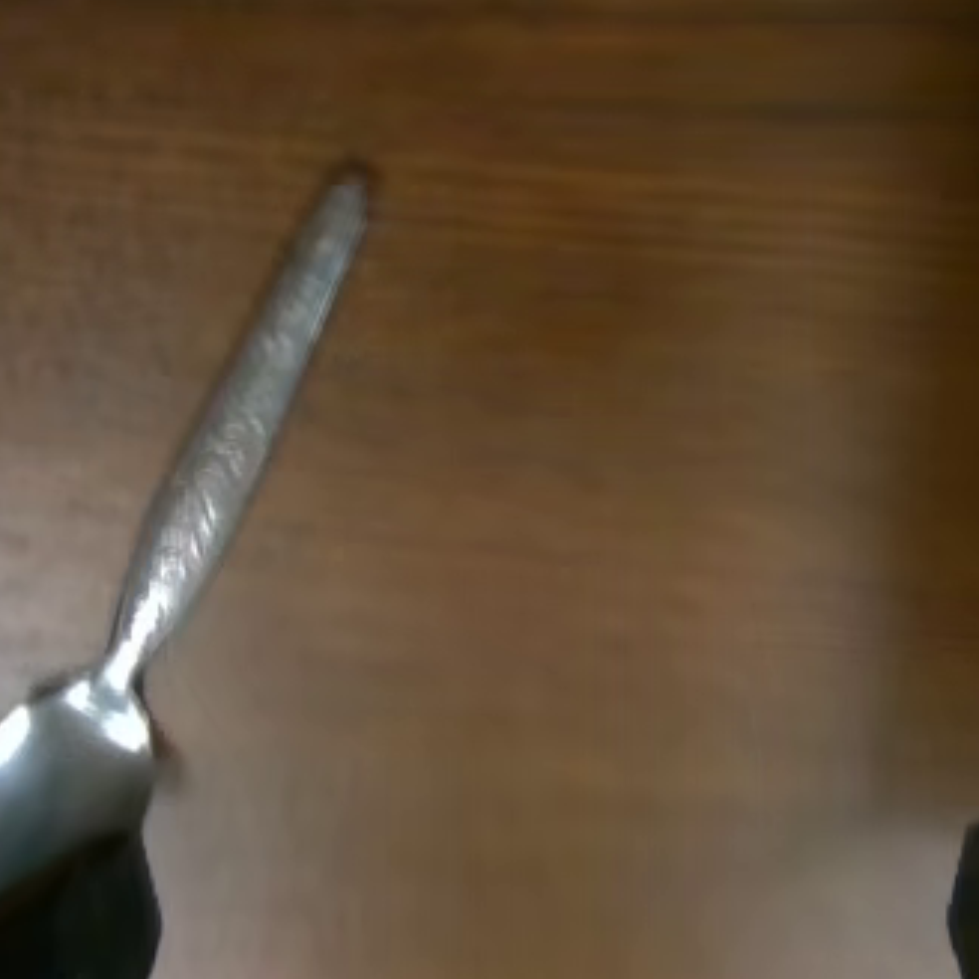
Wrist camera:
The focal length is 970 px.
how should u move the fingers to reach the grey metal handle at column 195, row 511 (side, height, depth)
The grey metal handle at column 195, row 511 is 5.3 cm left, 1.2 cm up and 5.8 cm forward.

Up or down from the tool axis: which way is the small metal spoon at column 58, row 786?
For pointing at the small metal spoon at column 58, row 786, the required vertical shift in the end effector's frame is down.

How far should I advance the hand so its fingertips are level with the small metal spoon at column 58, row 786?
Around 5.3 cm forward.

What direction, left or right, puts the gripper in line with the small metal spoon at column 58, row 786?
For the small metal spoon at column 58, row 786, it's left.

